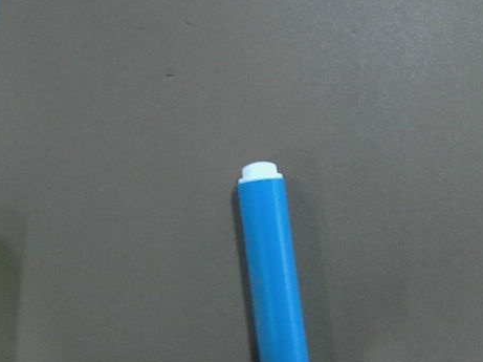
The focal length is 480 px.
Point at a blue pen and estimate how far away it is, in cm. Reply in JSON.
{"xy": [261, 188], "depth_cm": 15.6}
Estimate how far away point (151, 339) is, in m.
0.16
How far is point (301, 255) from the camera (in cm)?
16.8
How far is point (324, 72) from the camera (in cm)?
17.8
